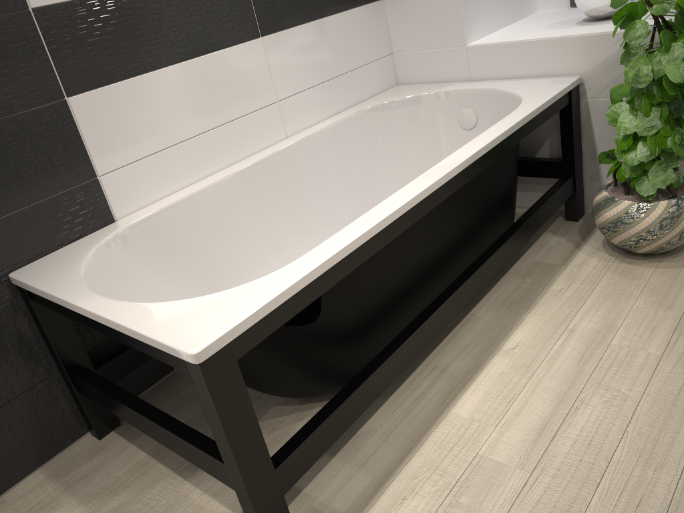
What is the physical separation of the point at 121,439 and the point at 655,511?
167 cm

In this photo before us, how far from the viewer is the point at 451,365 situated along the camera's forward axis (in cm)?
207

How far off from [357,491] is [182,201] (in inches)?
47.4

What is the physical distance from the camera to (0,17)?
1.77m

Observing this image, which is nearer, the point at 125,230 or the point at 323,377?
the point at 323,377

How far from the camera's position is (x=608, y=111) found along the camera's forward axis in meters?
2.32

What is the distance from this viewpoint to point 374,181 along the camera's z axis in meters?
3.01

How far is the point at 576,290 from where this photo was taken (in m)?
2.32

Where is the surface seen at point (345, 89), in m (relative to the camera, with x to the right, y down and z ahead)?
(0.02, -0.74, 2.96)

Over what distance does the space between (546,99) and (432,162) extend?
79 centimetres

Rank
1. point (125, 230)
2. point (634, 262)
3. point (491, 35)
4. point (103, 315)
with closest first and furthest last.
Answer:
point (103, 315) → point (125, 230) → point (634, 262) → point (491, 35)

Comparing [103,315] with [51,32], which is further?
[51,32]

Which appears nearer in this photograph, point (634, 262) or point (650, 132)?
point (650, 132)

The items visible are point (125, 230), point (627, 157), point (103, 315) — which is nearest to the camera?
point (103, 315)

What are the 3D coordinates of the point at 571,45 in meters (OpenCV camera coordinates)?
(1.01, -0.84, 2.60)

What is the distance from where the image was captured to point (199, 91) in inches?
91.6

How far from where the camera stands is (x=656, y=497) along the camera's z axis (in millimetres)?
1458

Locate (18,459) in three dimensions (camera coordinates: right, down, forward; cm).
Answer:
(-108, 74, 197)

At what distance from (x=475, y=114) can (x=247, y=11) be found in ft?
3.83

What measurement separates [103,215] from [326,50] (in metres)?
1.34

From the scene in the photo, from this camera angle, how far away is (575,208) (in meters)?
2.81

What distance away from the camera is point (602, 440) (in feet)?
5.41

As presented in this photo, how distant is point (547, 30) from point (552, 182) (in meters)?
0.73
